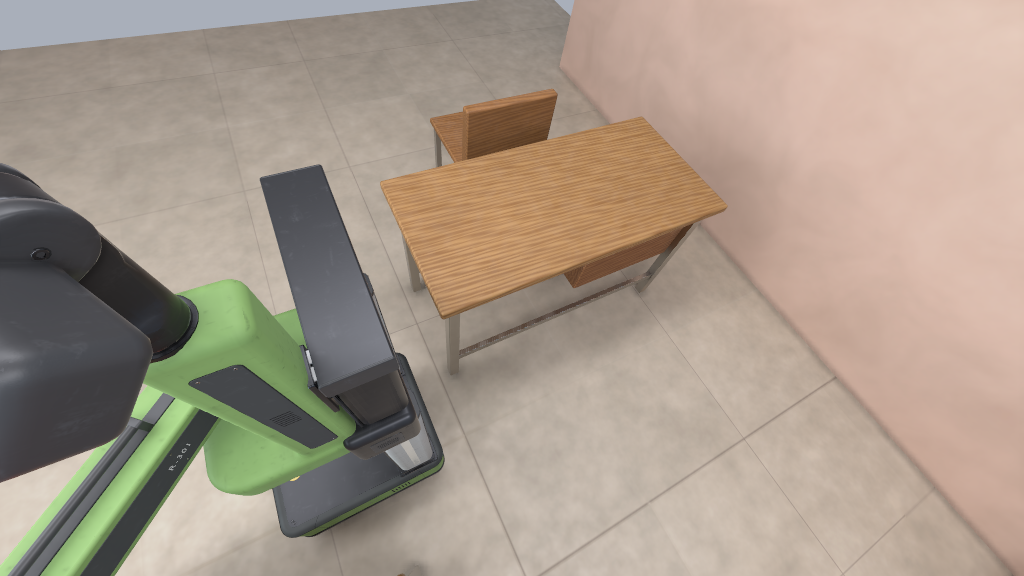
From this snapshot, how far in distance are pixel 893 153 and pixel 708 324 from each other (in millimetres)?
1070

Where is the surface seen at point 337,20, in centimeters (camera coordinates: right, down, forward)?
(-147.0, -225.3, 331.5)

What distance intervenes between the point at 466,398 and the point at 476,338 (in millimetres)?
307

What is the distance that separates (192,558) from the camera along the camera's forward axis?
1.43m

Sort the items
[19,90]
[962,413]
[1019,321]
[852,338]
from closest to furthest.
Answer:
[1019,321], [962,413], [852,338], [19,90]

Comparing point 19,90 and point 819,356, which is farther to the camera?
point 19,90

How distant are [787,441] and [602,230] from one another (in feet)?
4.79

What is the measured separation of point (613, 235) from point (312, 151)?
2.07 metres

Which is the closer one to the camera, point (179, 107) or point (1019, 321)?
point (1019, 321)

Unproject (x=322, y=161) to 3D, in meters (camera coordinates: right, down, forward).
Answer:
(-1.196, -0.798, 2.484)

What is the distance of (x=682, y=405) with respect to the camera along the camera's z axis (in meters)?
1.95

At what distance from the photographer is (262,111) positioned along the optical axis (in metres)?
2.65

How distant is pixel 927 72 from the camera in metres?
1.45

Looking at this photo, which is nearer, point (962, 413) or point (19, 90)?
point (962, 413)

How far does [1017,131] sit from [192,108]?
159.18 inches

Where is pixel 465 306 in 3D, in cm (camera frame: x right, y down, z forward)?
(-14.8, 5.9, 125.7)

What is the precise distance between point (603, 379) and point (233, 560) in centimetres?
165.7

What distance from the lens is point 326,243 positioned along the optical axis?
2.146ft

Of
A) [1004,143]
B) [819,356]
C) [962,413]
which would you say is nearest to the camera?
[1004,143]

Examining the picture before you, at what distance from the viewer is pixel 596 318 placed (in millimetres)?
2145

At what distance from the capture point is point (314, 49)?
10.071 ft

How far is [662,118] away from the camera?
2.59 metres

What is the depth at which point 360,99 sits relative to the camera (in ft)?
9.30
